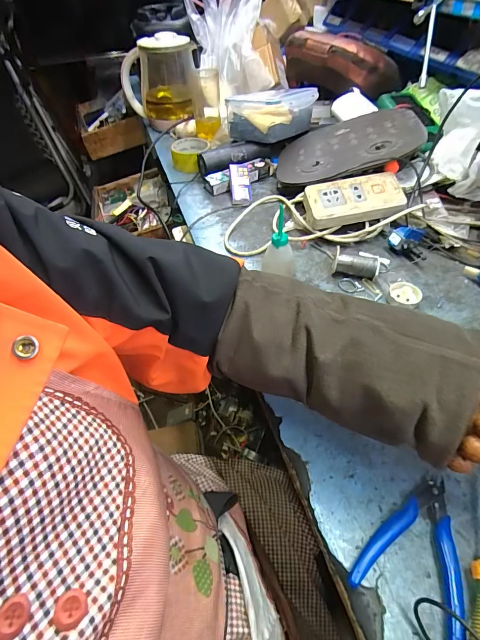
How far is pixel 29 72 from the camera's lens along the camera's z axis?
1.633 m

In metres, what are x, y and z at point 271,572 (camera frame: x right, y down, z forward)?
(0.041, 0.325, 0.475)

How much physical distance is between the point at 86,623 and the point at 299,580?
43.6 centimetres

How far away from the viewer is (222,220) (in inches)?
26.31

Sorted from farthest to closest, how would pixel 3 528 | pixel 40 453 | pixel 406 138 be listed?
pixel 406 138
pixel 40 453
pixel 3 528

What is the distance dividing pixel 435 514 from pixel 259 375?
0.643ft

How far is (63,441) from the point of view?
205mm

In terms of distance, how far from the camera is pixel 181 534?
318 millimetres

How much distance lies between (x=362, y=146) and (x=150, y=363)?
581mm

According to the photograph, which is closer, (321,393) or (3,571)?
(3,571)

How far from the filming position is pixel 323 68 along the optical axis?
869 mm

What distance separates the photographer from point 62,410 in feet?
0.717

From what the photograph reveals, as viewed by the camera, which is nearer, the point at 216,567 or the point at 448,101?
the point at 216,567

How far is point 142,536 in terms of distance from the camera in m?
0.230

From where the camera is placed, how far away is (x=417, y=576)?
0.976ft

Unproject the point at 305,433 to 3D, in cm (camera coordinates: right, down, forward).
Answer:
(6.7, 11.8, 38.1)

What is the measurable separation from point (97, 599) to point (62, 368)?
0.129 meters

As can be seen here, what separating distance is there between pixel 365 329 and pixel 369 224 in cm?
37.1

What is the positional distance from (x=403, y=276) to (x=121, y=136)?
129.5 centimetres

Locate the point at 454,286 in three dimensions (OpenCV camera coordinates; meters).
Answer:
(0.304, -0.048, 0.524)

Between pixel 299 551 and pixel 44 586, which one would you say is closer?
pixel 44 586

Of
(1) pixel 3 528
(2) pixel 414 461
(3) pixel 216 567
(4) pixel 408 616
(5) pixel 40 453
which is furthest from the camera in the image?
(2) pixel 414 461

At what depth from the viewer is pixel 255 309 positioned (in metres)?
0.305
